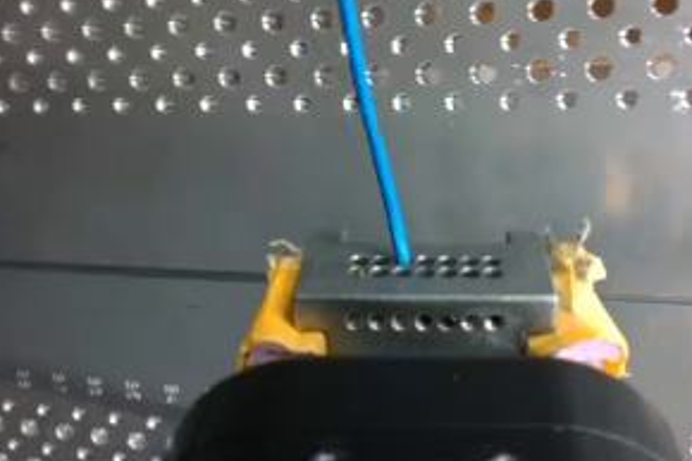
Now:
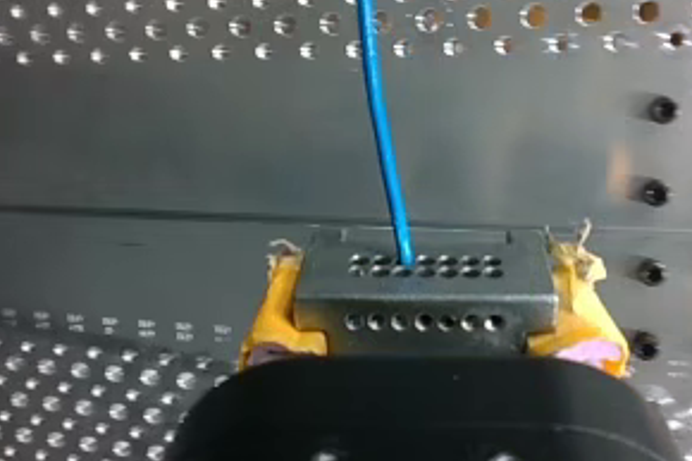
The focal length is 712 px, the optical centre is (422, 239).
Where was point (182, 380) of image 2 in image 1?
hidden
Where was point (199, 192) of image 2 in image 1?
[275, 252]
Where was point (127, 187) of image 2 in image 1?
[194, 246]
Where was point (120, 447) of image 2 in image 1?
out of view
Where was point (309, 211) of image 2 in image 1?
hidden
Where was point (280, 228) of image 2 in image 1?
hidden
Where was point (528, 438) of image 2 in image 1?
on the gripper
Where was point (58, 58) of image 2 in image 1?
[120, 106]
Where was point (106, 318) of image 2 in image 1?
[166, 385]
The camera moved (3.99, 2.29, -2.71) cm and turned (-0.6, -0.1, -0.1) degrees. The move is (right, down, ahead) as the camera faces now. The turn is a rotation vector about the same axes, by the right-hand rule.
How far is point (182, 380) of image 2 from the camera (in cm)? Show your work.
Match in image 1: hidden, so can't triangulate
Depth by eye ~ 34.4 cm
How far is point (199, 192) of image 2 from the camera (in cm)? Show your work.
Match in image 1: (275, 252)
Lens distortion: small
Corrected for the turn = (275, 252) rotated by (0.6, 0.1, 0.1) degrees = (276, 244)
Parallax in x = 276 - 199 = 77 px
Pixels from centre = 276 - 422 = -146 px
Depth = (focal length * move right - pixels from centre * move ahead) / parallax = (712 * 3.99 - (-146) * (-2.71)) / 77 = (2840.88 - 395.66) / 77 = 2445.22 / 77 = 31.8 cm
